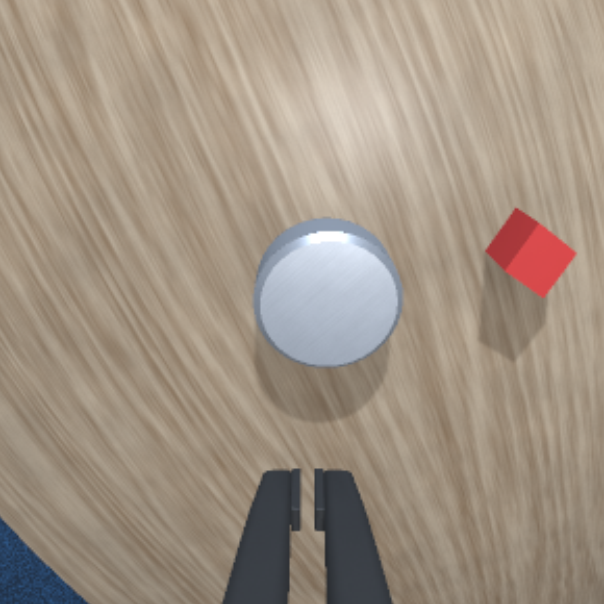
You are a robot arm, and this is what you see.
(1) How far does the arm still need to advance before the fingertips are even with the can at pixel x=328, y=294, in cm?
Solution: 16.7
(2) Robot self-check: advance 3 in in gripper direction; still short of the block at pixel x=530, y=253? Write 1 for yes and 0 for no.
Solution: 1
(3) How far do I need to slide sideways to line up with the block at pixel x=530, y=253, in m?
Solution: 0.127 to the right
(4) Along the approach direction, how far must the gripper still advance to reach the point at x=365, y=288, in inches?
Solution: 6.6
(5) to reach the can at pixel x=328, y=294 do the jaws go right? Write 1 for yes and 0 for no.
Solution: 1
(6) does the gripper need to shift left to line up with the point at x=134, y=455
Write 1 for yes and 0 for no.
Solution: 1
